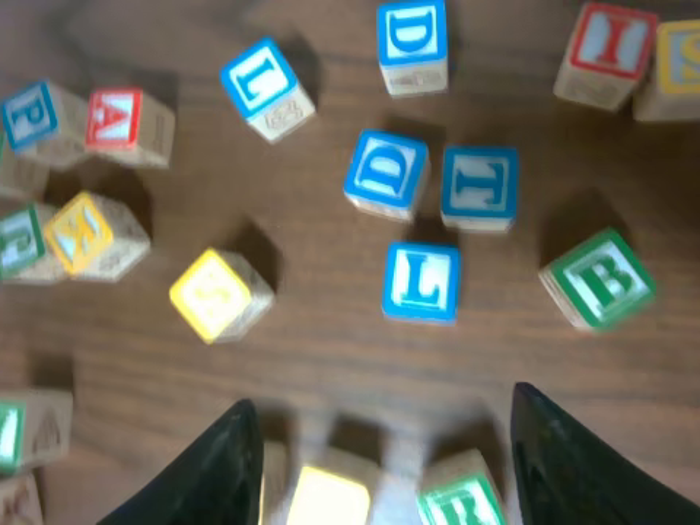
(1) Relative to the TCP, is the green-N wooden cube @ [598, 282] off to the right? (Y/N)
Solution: Y
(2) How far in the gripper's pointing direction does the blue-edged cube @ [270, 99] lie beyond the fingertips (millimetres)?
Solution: 156
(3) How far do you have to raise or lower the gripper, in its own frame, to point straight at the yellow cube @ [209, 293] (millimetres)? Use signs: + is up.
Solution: -31
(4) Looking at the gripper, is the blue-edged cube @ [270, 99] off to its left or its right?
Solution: left
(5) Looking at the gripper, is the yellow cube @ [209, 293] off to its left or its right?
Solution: left
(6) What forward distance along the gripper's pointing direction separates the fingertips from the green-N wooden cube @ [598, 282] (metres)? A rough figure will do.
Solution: 0.09
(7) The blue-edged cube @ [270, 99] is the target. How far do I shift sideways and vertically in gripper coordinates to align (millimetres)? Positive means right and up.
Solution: (-47, 48)
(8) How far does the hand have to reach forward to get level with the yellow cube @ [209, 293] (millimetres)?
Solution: 115
